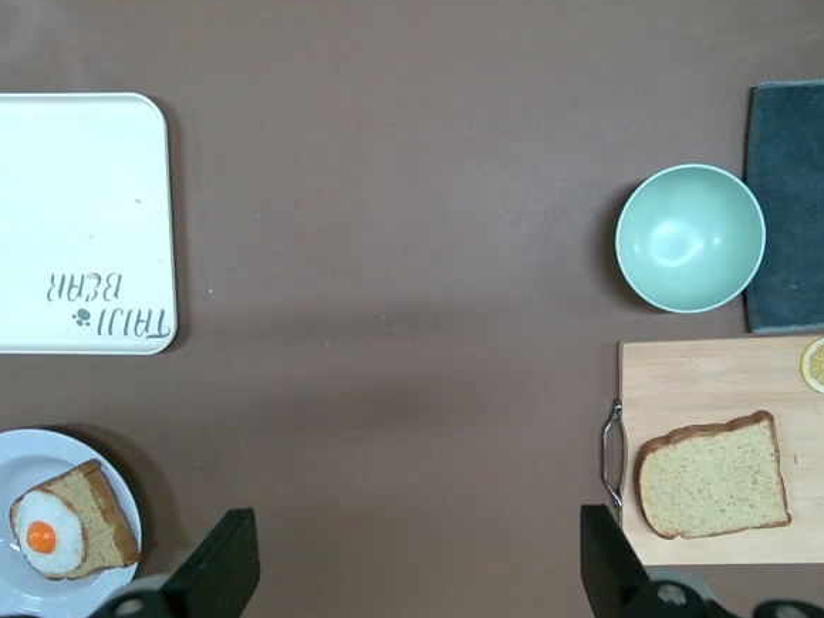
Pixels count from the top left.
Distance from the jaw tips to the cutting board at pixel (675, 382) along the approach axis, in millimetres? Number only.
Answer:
378
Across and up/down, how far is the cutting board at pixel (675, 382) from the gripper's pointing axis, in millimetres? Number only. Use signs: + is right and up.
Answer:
233, -53
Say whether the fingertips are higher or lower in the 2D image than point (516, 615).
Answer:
higher
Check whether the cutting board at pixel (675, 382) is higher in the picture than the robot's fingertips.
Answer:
yes
